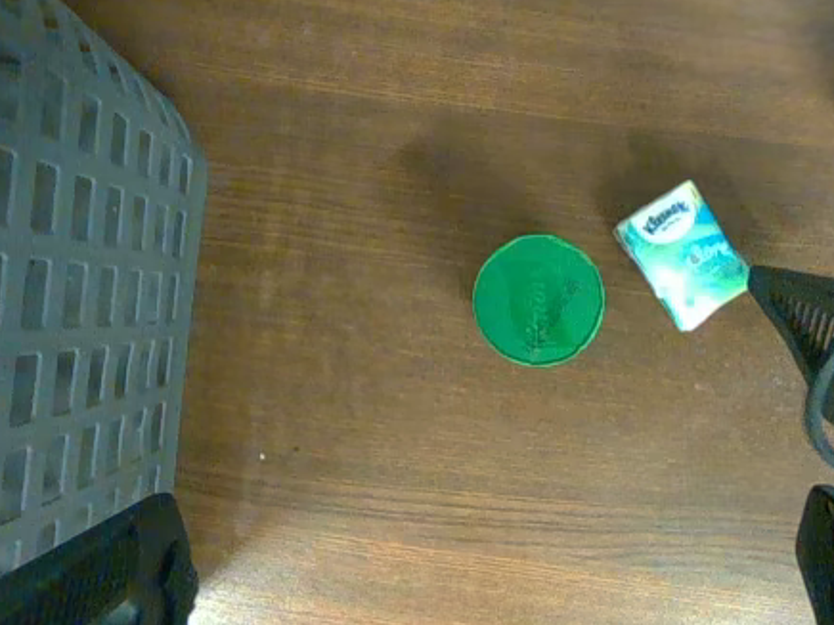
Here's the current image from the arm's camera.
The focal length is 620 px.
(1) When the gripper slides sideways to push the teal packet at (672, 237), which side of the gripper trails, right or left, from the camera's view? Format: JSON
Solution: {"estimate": "left"}
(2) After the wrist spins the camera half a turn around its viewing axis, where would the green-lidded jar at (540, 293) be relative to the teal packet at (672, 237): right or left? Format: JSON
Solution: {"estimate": "right"}
